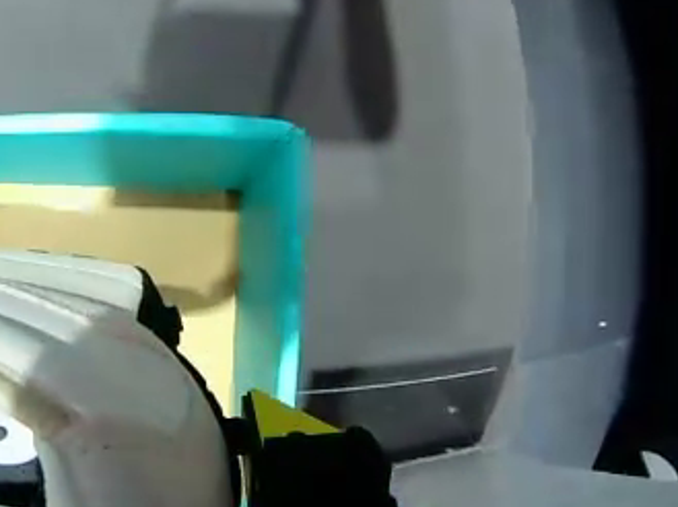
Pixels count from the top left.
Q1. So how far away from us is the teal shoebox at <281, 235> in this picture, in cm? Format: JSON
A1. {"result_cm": 18.3}

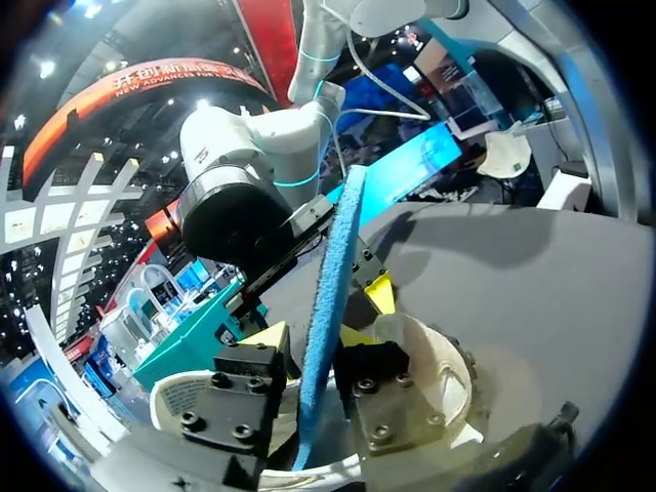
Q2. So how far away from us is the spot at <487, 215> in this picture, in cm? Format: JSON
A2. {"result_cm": 30.5}

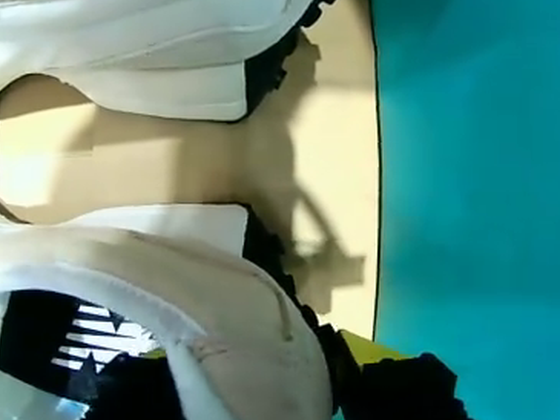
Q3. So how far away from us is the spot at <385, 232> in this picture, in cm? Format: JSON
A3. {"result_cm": 16.0}

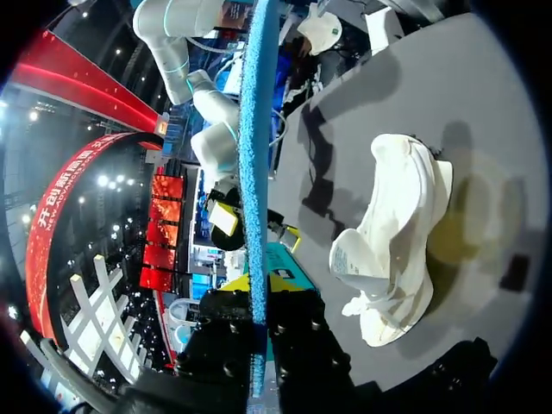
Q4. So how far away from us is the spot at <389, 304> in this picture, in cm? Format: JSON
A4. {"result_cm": 14.8}

